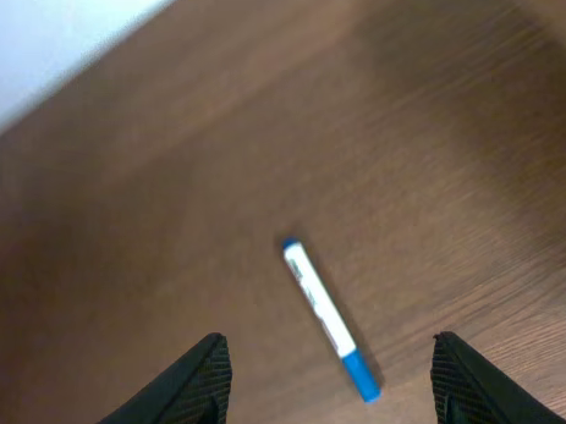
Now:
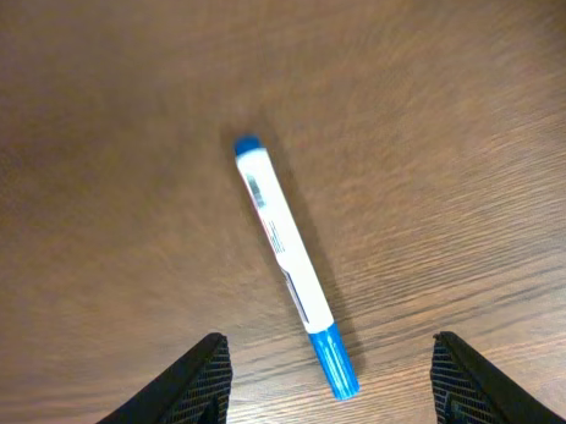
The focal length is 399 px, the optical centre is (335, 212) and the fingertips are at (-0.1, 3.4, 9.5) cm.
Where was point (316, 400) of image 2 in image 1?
[354, 410]
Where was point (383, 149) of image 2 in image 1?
[370, 231]
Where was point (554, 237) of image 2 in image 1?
[490, 269]
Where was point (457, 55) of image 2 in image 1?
[403, 170]
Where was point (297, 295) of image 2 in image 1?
[329, 332]
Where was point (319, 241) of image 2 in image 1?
[340, 295]
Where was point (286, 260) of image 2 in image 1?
[320, 310]
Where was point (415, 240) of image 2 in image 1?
[400, 286]
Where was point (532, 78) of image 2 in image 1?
[448, 174]
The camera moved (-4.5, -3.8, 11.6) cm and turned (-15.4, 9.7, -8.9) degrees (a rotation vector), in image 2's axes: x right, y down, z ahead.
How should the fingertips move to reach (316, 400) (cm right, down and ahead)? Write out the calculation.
Match in image 1: (354, 410)
Lens distortion: small
Without the rotation = (354, 410) rotated by (15.4, -9.7, 8.9) degrees = (267, 287)
Shift in y = 287 - 400 = -113 px
Pixels from centre = 287 - 212 = 75 px
Depth = (focal length * move down - pixels from centre * move ahead) / shift = (399 * (-3.8) - 75 * 11.6) / (-113) = (-1516.2 - 870) / (-113) = -2386.2 / (-113) = 21.1 cm
Right of the camera = (x - centre x) * depth / focal length = (316 - 335) * 21.1 / 399 = -1.0 cm
Down from the camera = (y - centre y) * depth / focal length = (400 - 212) * 21.1 / 399 = 9.9 cm
From the fingertips = (right, down, depth) - fingertips = (-1.0, 9.9, 21.1) - (-0.1, 3.4, 9.5) = (-0.9, 6.5, 11.6) cm
Is that point where the fingertips would close? no
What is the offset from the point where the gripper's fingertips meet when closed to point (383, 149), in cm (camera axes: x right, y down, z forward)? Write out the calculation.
Match in image 1: (370, 231)
Lens distortion: small
Without the rotation = (370, 231) rotated by (15.4, -9.7, 8.9) degrees = (307, 122)
Shift in x = 307 - 383 = -76 px
Pixels from centre = 307 - 335 = -28 px
Depth = (focal length * move right - pixels from centre * move ahead) / shift = (399 * (-4.5) - (-28) * 11.6) / (-76) = (-1795.5 - (-324.8)) / (-76) = -1470.7 / (-76) = 19.4 cm
Right of the camera = (x - centre x) * depth / focal length = (383 - 335) * 19.4 / 399 = 2.3 cm
Down from the camera = (y - centre y) * depth / focal length = (149 - 212) * 19.4 / 399 = -3.1 cm
From the fingertips = (right, down, depth) - fingertips = (2.3, -3.1, 19.4) - (-0.1, 3.4, 9.5) = (2.4, -6.5, 9.9) cm
Is that point where the fingertips would close? no
